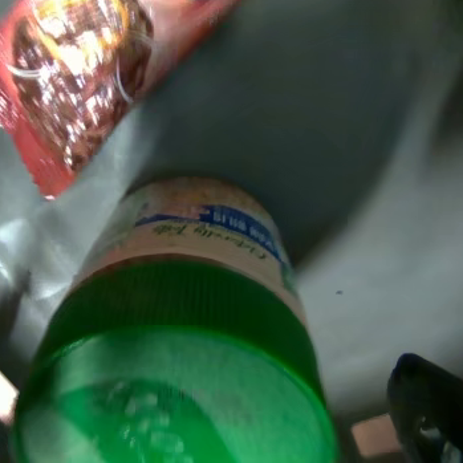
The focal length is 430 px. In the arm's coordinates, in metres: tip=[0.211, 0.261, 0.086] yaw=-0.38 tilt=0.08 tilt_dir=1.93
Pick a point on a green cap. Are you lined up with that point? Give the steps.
Green cap: pixel (178, 376)
Where the gripper would land: (177, 377)
Offset right in the image ≈ 0.002 m
Offset up in the image ≈ 0.014 m
Image right, in the arm's axes = (cos(yaw), sin(yaw)) = (cos(-0.38), sin(-0.38)) = (0.929, -0.371)
Image up, in the arm's axes = (-sin(yaw), cos(yaw)) = (0.371, 0.929)
Move = offset right · image right + offset up · image up = 0.002 · (0.929, -0.371) + 0.014 · (0.371, 0.929) = (0.007, 0.012) m
Goal = tip + move = (0.211, 0.261) + (0.007, 0.012) = (0.218, 0.273) m
Distance to move = √(0.007² + 0.012²) = 0.014 m
Lined up (within 0.02 m)? 0.014 < 0.02, so yes
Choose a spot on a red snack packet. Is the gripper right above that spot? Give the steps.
Red snack packet: pixel (78, 65)
Where the gripper would land: (177, 377)
Offset right in the image ≈ -0.031 m
Offset up in the image ≈ 0.062 m
Image right, in the arm's axes = (cos(yaw), sin(yaw)) = (cos(-0.38), sin(-0.38)) = (0.929, -0.371)
Image up, in the arm's axes = (-sin(yaw), cos(yaw)) = (0.371, 0.929)
Move = offset right · image right + offset up · image up = -0.031 · (0.929, -0.371) + 0.062 · (0.371, 0.929) = (-0.006, 0.069) m
Goal = tip + move = (0.211, 0.261) + (-0.006, 0.069) = (0.205, 0.330) m
Distance to move = √((-0.006)² + 0.069²) = 0.069 m
Lined up (within 0.02 m)? 0.069 ≥ 0.02, so no
